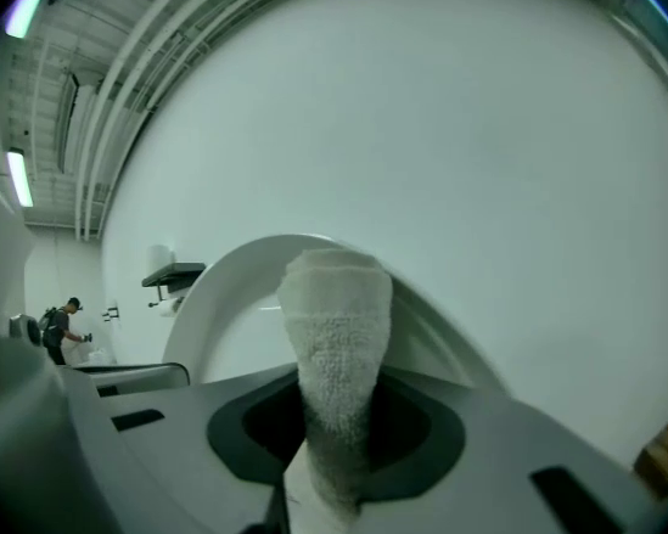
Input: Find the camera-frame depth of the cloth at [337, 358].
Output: 7.0 centimetres
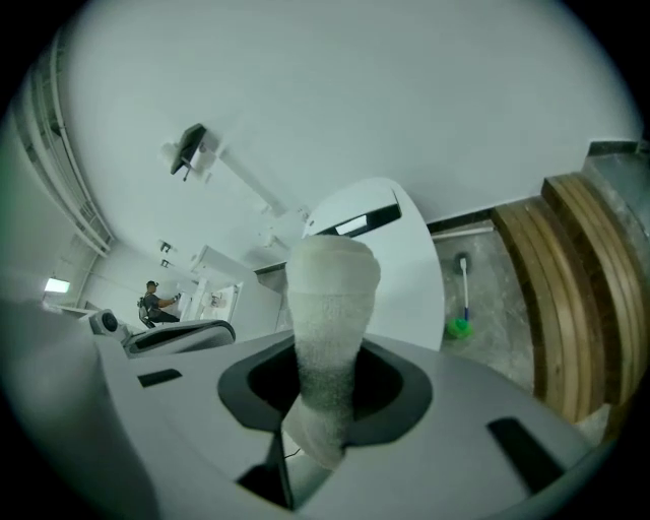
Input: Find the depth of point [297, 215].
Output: 81.6 centimetres
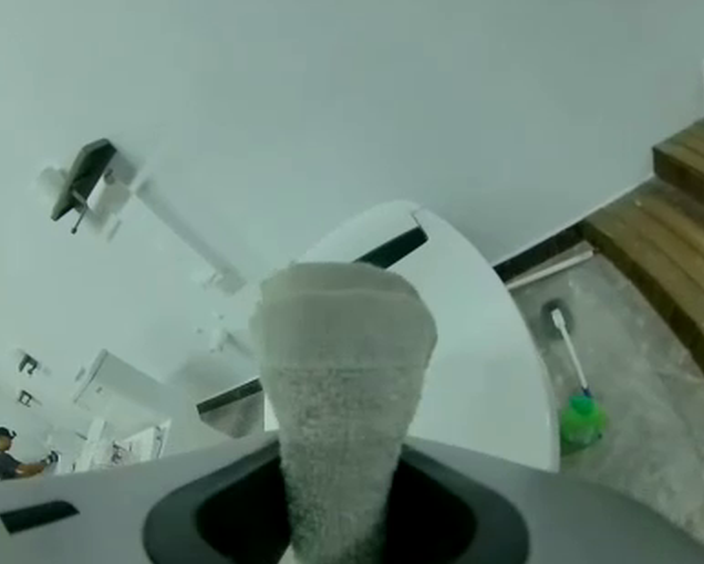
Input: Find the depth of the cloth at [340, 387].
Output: 7.1 centimetres
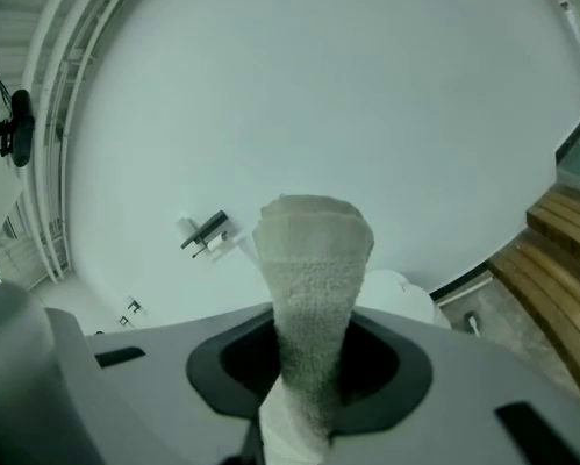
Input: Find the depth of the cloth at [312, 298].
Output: 7.2 centimetres
